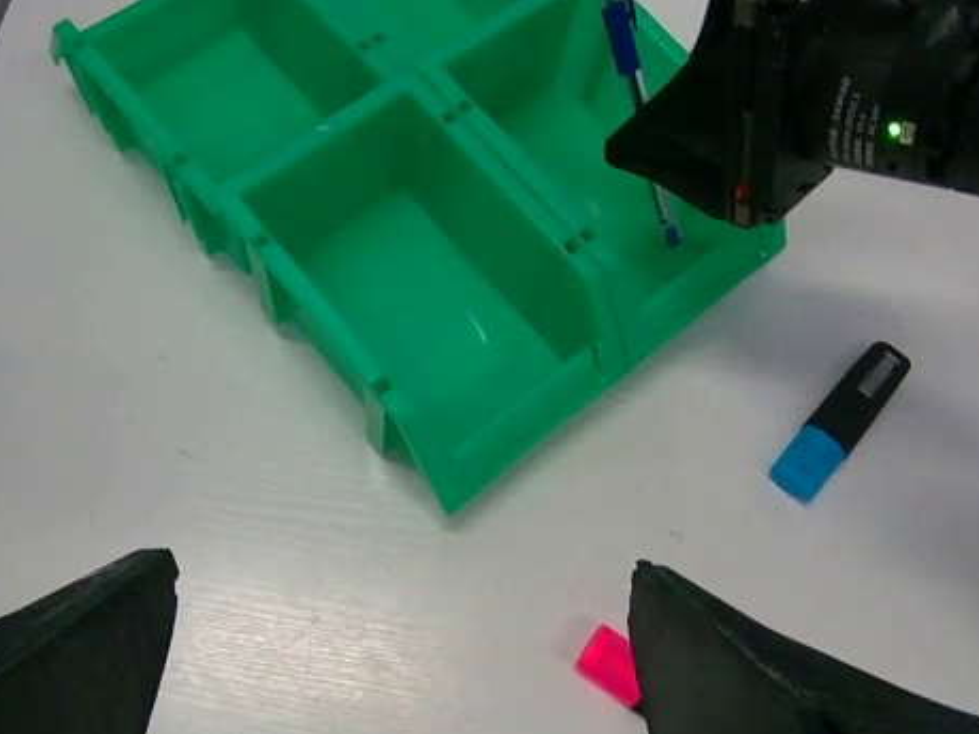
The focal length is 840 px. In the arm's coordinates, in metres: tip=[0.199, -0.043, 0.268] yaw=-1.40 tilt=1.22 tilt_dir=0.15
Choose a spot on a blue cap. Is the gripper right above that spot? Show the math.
Blue cap: at (811, 459)
Spot straight below the gripper: (383, 702)
Error right in the image: about 0.215 m
Error up in the image: about 0.122 m
Image right, in the arm's axes = (cos(yaw), sin(yaw)) = (cos(-1.40), sin(-1.40)) = (0.170, -0.985)
Image up, in the arm's axes = (-sin(yaw), cos(yaw)) = (0.985, 0.170)
Move = error right * image right + error up * image up = 0.215 * (0.170, -0.985) + 0.122 * (0.985, 0.170) = (0.157, -0.191) m
Target = tip + move = (0.199, -0.043) + (0.157, -0.191) = (0.356, -0.234) m
Length of the move = sqrt(0.157^2 + (-0.191)^2) = 0.247 m
Lined up (within 0.02 m)? 0.247 >= 0.02, so no
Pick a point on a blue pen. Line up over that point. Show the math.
Blue pen: at (623, 16)
Spot straight below the gripper: (383, 702)
Error right in the image: about 0.093 m
Error up in the image: about 0.274 m
Image right, in the arm's axes = (cos(yaw), sin(yaw)) = (cos(-1.40), sin(-1.40)) = (0.170, -0.985)
Image up, in the arm's axes = (-sin(yaw), cos(yaw)) = (0.985, 0.170)
Move = error right * image right + error up * image up = 0.093 * (0.170, -0.985) + 0.274 * (0.985, 0.170) = (0.286, -0.045) m
Target = tip + move = (0.199, -0.043) + (0.286, -0.045) = (0.485, -0.088) m
Length of the move = sqrt(0.286^2 + (-0.045)^2) = 0.290 m
Lined up to begin with (within 0.02 m)? 0.290 >= 0.02, so no
